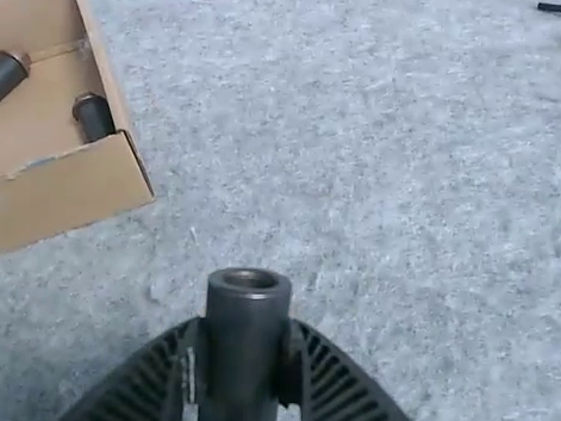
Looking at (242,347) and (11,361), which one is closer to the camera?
(242,347)

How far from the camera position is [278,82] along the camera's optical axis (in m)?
0.32

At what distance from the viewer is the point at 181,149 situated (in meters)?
0.30

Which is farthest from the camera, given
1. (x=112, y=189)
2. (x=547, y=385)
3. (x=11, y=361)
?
(x=112, y=189)

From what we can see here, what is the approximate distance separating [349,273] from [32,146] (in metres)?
0.20

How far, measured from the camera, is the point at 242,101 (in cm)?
31.5

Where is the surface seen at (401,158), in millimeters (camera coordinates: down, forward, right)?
(-27, 278, 62)

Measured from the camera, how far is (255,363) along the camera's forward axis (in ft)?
0.38

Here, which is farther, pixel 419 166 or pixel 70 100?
pixel 70 100

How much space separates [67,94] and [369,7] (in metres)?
0.20

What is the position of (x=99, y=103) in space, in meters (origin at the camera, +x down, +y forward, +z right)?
(-0.059, 0.298, -0.100)

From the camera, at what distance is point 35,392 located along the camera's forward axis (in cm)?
21.9

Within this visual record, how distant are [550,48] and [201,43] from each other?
0.690ft

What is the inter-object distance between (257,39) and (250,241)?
0.511ft

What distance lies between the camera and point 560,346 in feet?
0.69

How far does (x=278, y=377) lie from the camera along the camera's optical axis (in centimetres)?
12.1

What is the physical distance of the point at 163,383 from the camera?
0.324 feet

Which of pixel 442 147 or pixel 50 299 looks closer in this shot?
pixel 50 299

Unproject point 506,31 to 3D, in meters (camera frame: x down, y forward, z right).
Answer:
(-0.107, 0.331, 0.136)

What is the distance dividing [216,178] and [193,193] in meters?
0.01

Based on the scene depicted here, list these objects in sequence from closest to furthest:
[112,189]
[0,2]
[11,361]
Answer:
[11,361] → [112,189] → [0,2]

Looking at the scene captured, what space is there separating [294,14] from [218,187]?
0.15 m

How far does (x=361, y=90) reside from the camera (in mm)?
311
